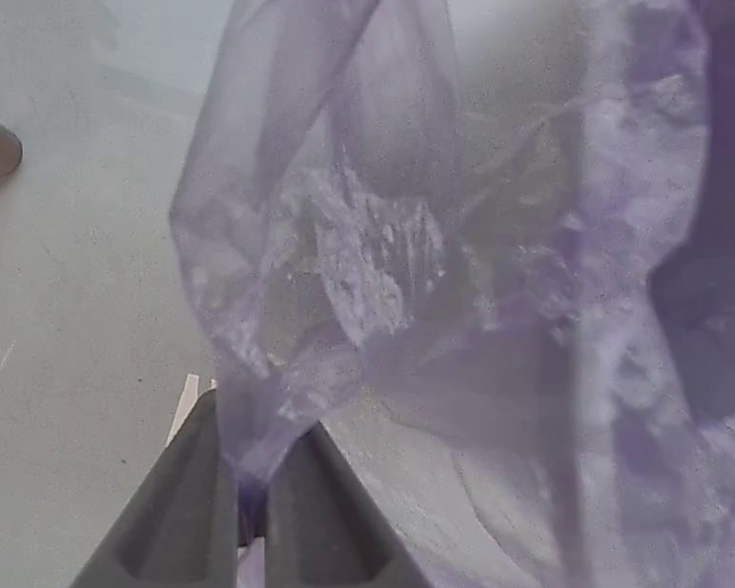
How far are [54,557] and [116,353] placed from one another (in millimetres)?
149

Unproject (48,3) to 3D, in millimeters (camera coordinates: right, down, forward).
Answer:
(-182, -162, 213)

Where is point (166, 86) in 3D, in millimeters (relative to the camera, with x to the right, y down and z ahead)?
(-116, -119, 256)

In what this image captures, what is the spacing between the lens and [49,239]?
243 mm

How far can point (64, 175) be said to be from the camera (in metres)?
0.240

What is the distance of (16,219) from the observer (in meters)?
0.232

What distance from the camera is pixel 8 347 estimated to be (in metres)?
0.243

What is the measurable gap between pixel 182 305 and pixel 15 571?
0.215 metres

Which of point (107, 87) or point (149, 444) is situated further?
point (149, 444)

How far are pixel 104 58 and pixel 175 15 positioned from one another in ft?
0.172

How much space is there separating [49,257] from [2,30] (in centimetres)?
14.0

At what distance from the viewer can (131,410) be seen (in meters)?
0.282

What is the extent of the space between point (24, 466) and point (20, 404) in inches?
1.62

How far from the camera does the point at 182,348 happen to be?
290 mm

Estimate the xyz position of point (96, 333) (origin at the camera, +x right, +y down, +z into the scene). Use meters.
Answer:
(-0.152, 0.029, 0.265)

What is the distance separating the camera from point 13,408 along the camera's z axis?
25.0 centimetres

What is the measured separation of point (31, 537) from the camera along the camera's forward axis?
268 millimetres

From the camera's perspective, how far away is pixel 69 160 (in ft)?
0.784

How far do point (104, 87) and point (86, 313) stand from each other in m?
0.134
